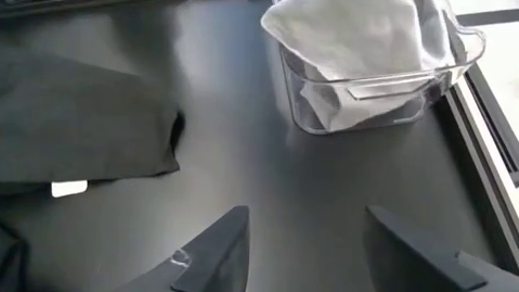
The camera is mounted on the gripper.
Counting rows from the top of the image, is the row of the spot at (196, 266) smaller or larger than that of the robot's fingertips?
larger
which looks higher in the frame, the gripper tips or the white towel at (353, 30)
the white towel at (353, 30)
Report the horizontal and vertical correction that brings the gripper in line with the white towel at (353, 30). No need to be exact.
right 5 centimetres, then up 6 centimetres
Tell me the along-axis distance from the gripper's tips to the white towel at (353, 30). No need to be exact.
~21 centimetres
